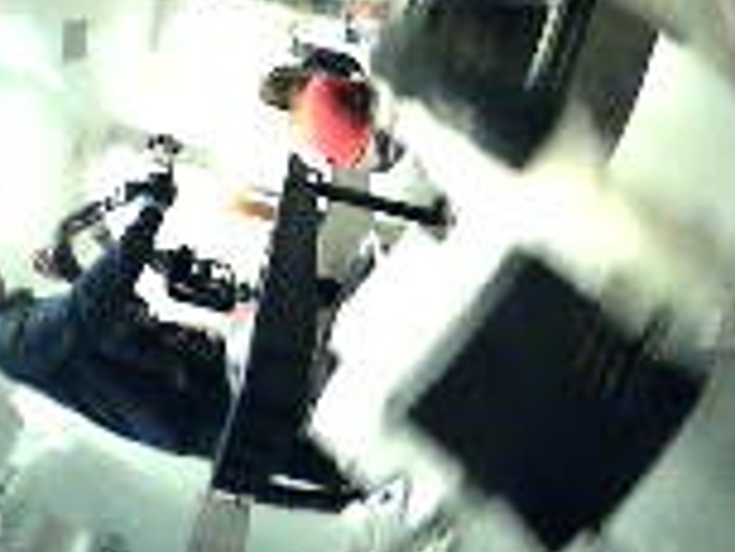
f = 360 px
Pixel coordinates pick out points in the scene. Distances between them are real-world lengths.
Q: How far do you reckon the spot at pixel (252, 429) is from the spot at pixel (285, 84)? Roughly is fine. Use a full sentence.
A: Measured point to point, the spot at pixel (252, 429) and the spot at pixel (285, 84) are 1622 millimeters apart.
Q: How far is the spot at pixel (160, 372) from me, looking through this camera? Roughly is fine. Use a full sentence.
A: The range from the camera to the spot at pixel (160, 372) is 792 millimeters.
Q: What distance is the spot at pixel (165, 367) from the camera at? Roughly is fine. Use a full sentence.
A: The spot at pixel (165, 367) sits 794 millimeters from the camera.
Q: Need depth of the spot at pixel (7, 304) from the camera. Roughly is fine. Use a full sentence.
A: The camera is separated from the spot at pixel (7, 304) by 761 millimeters.
